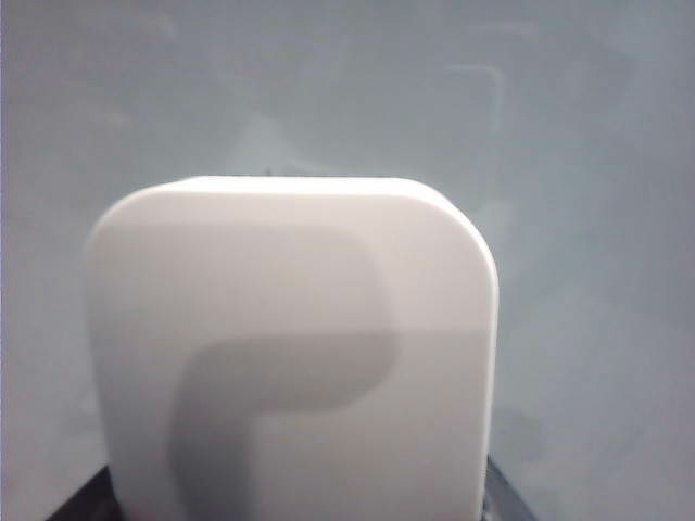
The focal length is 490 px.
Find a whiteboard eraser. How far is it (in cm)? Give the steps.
Position in the image: (293, 326)
Opposite edges: (91, 348), (494, 348)
Span in the image = 494 − 91 = 403 px
Real span ≈ 6.3 cm
Depth = focal length × real span ÷ span in the image = 490 × 6.3 ÷ 403 = 7.7 cm
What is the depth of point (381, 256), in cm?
7.6
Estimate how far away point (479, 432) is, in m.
0.08
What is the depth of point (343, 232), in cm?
7.5
